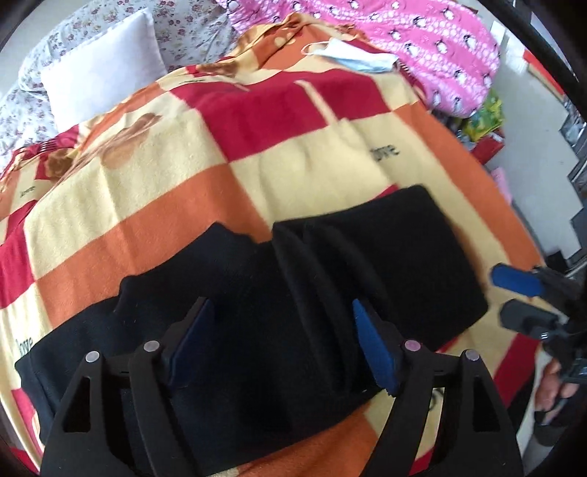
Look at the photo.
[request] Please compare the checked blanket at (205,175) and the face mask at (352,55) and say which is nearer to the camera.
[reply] The checked blanket.
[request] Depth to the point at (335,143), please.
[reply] 8.8 in.
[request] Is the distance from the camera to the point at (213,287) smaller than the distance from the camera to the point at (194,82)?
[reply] Yep.
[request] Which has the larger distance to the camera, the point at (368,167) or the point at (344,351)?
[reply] The point at (368,167).
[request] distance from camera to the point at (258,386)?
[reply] 4.1 in.
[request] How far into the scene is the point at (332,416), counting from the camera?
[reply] 4.1 in.
